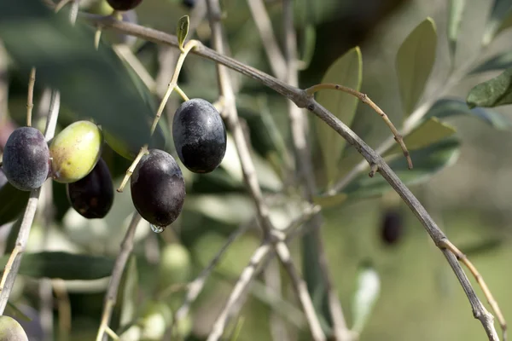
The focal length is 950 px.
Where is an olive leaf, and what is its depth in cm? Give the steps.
Position in the image: (339, 106)
Edges: (328, 182), (349, 50)
Size in the image = √((349 − 328)² + (182 − 50)²) = 134 px
Physical size ≈ 4.3 cm
Distance = focal length × physical size / size in the image = 950 × 4.3 / 134 = 30.5 cm
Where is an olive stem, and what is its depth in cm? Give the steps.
Position in the image: (173, 81)
Edges: (150, 133), (192, 40)
Size in the image = √((192 − 150)² + (133 − 40)²) = 102 px
Physical size ≈ 2.8 cm
Distance = focal length × physical size / size in the image = 950 × 2.8 / 102 = 26.1 cm
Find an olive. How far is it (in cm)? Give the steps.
Position in the image: (158, 188)
Edges: (154, 149), (161, 229)
Size in the image = √((161 − 154)² + (229 − 149)²) = 80 px
Physical size ≈ 2.1 cm
Distance = focal length × physical size / size in the image = 950 × 2.1 / 80 = 24.9 cm
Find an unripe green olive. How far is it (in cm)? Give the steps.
Position in the image: (75, 151)
Edges: (57, 182), (93, 123)
Size in the image = √((93 − 57)² + (182 − 123)²) = 69 px
Physical size ≈ 1.8 cm
Distance = focal length × physical size / size in the image = 950 × 1.8 / 69 = 24.8 cm
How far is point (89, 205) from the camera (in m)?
0.27
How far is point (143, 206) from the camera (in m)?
0.25
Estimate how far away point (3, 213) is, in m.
0.30
